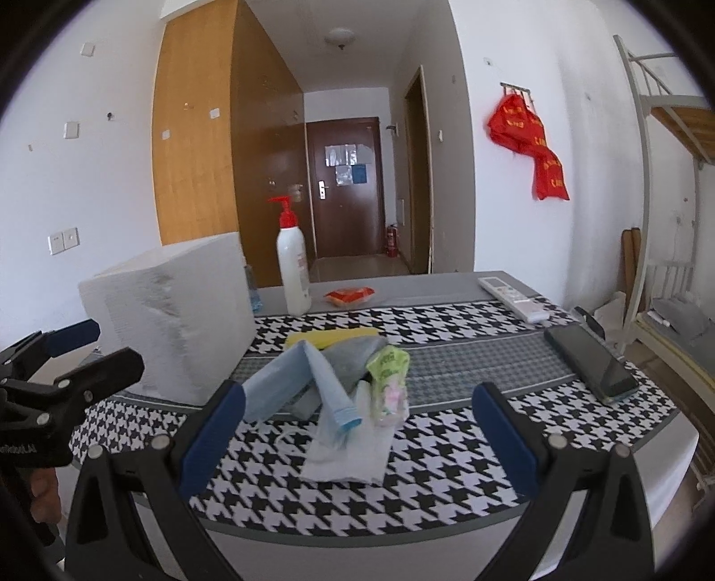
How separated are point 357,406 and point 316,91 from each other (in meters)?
4.22

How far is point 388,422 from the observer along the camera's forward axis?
8.43 inches

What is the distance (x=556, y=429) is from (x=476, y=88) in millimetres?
1520

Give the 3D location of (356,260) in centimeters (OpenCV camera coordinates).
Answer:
(-2.0, -59.3, 370.5)

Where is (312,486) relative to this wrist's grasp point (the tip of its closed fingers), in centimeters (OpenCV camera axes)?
(-3.5, 10.2, 4.3)

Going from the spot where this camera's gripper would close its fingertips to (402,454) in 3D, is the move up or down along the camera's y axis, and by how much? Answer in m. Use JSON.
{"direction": "down", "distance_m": 0.085}

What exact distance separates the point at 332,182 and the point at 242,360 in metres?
3.70

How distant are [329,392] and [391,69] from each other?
369.1cm

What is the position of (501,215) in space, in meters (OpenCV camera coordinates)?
(0.755, -0.468, 1.251)

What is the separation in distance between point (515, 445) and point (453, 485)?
13.4cm

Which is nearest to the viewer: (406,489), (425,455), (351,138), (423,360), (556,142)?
(406,489)

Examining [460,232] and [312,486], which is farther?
[460,232]

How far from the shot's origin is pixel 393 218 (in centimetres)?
378.4

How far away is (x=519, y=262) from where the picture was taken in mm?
1349

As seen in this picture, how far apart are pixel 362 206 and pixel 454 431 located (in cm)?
380.9

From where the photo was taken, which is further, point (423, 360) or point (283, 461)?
point (423, 360)

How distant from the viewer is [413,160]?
96.62 inches

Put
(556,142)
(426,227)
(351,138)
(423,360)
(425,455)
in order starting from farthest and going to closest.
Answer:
(351,138)
(426,227)
(556,142)
(423,360)
(425,455)

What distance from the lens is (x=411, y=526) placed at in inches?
5.35

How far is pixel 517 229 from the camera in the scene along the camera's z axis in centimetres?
127.5

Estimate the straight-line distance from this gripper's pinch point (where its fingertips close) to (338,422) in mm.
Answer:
80

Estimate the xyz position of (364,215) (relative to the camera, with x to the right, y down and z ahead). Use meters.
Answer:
(0.099, -1.262, 3.764)

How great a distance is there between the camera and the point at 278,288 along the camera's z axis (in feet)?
1.94

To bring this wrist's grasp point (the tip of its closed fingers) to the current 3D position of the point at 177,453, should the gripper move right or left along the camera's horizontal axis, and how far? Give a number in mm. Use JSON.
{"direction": "left", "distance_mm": 53}

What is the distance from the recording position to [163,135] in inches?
43.46

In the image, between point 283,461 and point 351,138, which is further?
point 351,138

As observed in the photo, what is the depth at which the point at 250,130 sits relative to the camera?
1.41 m
